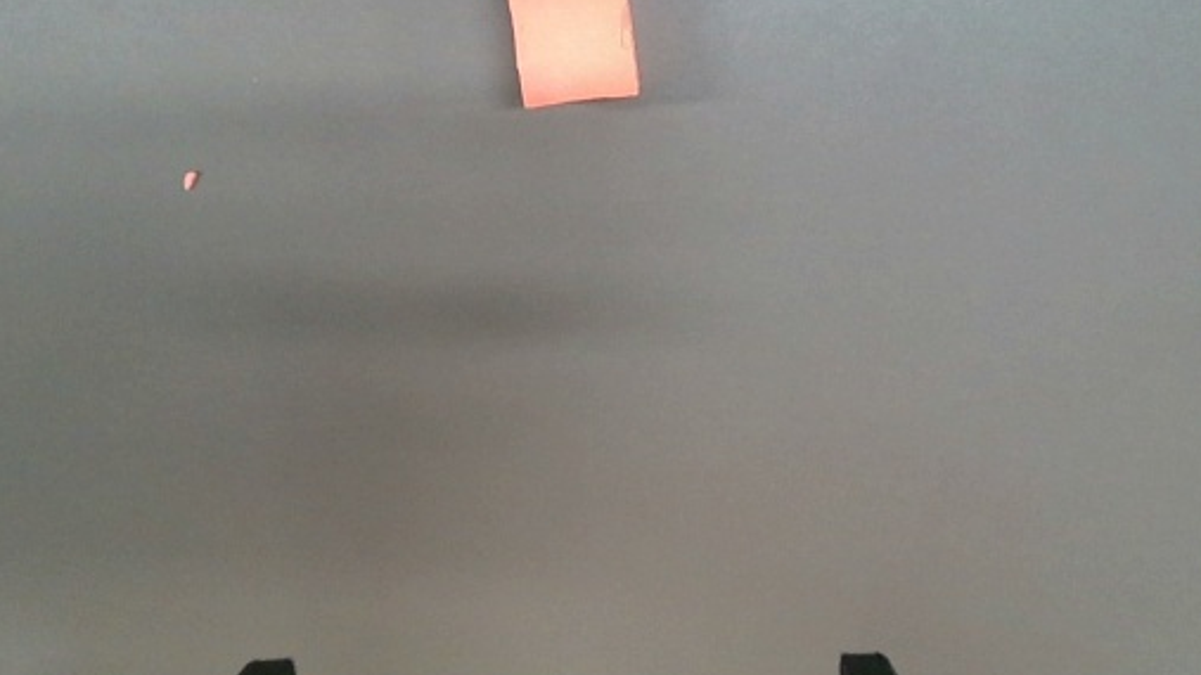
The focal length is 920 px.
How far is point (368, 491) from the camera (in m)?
0.62
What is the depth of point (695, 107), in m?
0.53
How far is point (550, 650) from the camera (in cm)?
66.0
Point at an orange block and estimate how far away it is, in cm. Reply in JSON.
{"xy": [574, 41], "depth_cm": 46.5}
